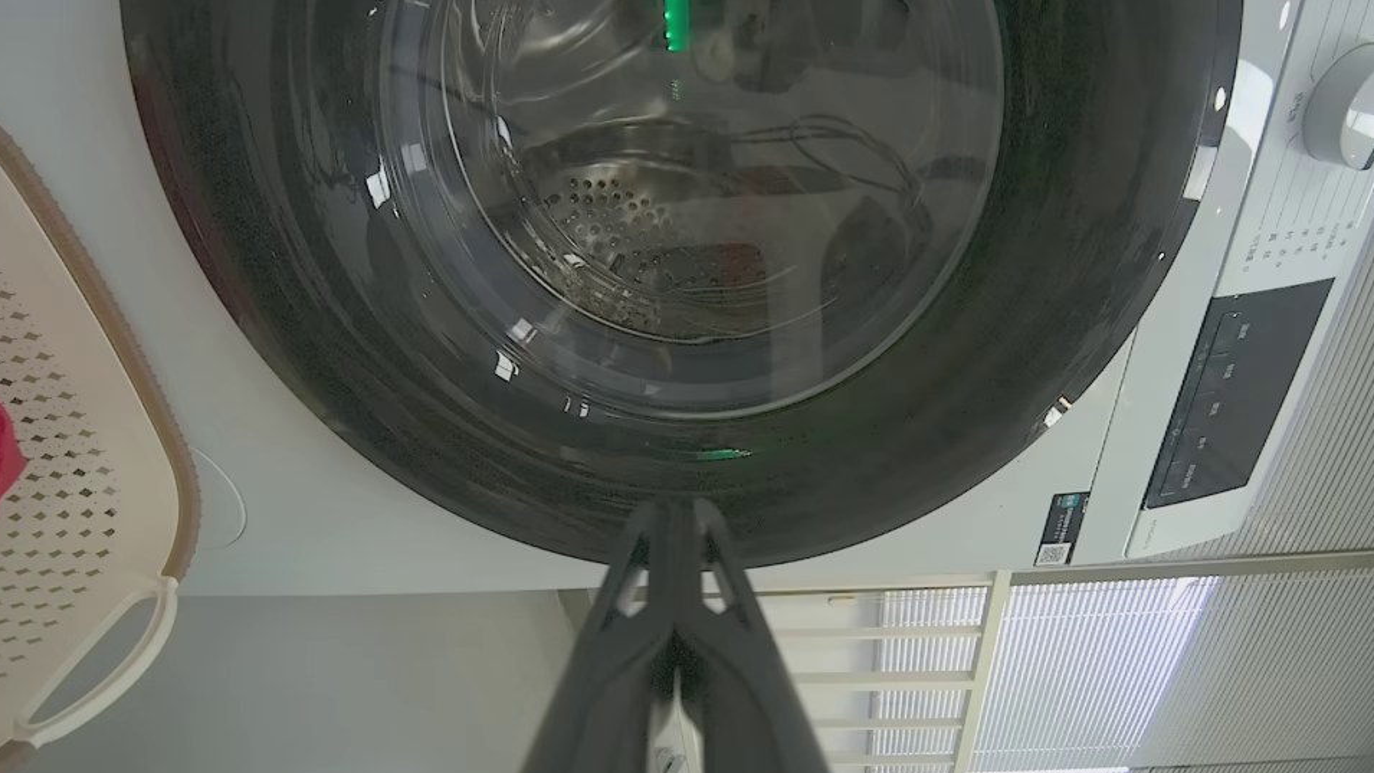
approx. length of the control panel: 148 millimeters
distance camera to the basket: 421 millimeters
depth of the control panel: 426 millimeters
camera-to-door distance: 347 millimeters
